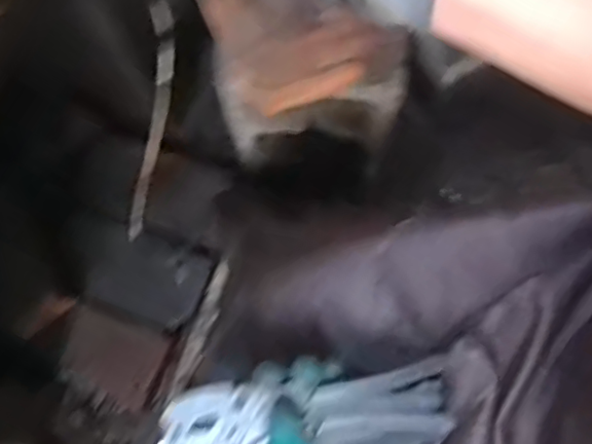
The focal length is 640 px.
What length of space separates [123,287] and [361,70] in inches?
20.10

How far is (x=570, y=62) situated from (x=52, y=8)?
68.8 cm

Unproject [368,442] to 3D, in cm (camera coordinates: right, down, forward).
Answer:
(4.6, 13.9, 40.2)

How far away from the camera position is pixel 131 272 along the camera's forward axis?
3.016 ft

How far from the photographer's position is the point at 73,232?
891 mm

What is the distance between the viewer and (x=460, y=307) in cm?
45.1

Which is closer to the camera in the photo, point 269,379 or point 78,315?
point 269,379

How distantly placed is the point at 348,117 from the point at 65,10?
1.357ft

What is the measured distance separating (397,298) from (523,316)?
0.084 m

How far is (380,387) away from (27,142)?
639mm

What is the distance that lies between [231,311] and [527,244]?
0.219 m

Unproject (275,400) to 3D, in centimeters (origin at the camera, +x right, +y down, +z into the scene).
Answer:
(-1.2, 10.9, 39.2)

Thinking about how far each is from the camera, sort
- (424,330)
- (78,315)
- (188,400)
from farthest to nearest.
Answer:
(78,315) → (424,330) → (188,400)

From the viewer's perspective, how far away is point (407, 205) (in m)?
0.975

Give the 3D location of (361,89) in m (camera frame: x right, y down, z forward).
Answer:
(0.064, -0.129, 0.624)

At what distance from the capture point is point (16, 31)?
82.7cm

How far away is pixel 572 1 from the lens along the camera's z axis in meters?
0.377

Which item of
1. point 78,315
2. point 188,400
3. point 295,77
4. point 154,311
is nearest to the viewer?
point 188,400

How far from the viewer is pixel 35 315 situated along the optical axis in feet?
2.864

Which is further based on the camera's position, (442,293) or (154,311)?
(154,311)

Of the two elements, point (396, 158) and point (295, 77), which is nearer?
point (295, 77)

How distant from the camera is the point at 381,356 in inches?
17.24

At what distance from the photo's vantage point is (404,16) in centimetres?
42.7
